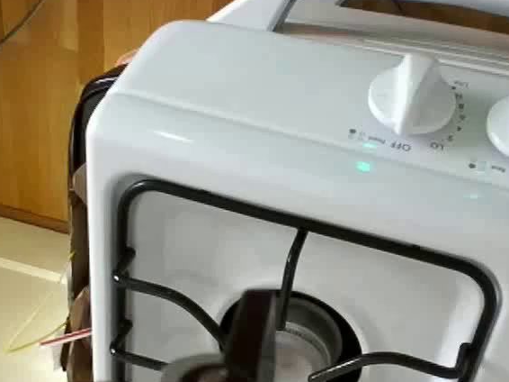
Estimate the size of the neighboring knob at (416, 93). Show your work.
True size ≈ 4.7 cm
Opposite edges: (373, 114), (444, 81)
Size in the image = √((444 − 373)² + (114 − 81)²) = 78 px
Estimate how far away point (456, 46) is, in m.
0.50
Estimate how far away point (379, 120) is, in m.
0.38
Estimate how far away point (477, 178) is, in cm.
36.7
